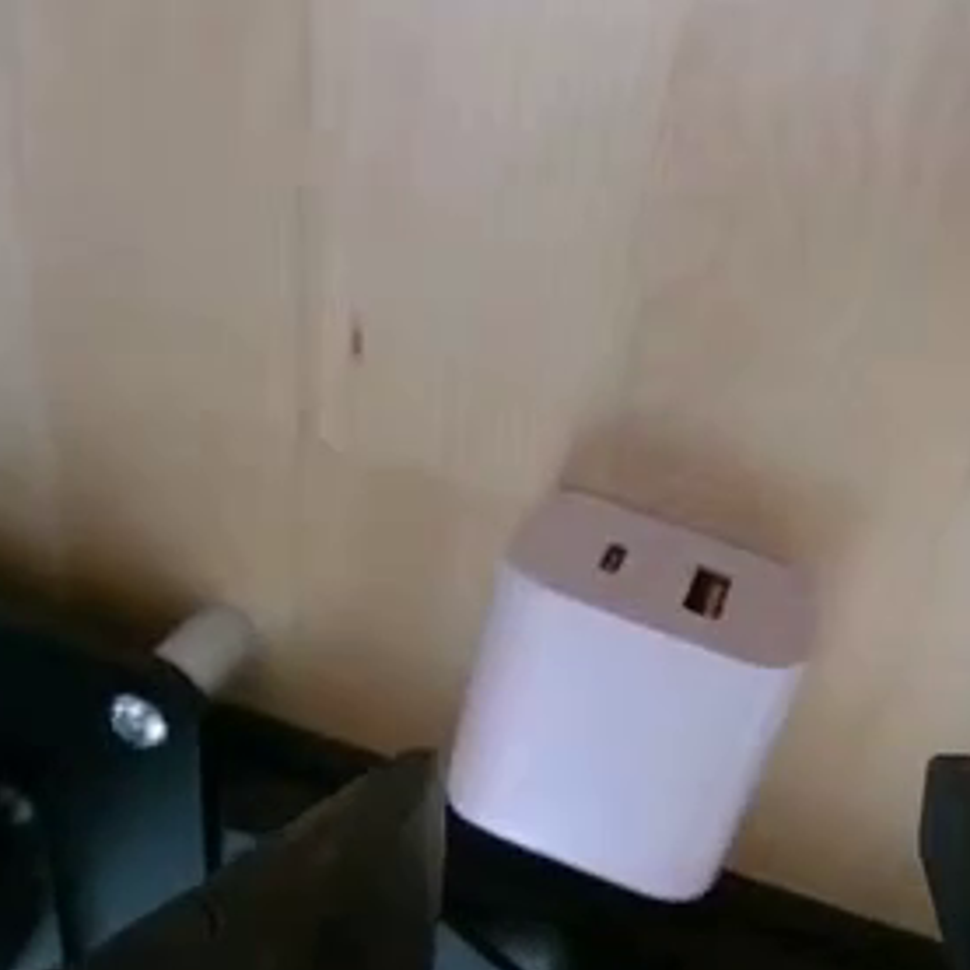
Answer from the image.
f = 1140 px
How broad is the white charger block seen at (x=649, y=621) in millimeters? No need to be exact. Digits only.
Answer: 40
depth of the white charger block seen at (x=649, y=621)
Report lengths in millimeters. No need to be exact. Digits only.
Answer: 145
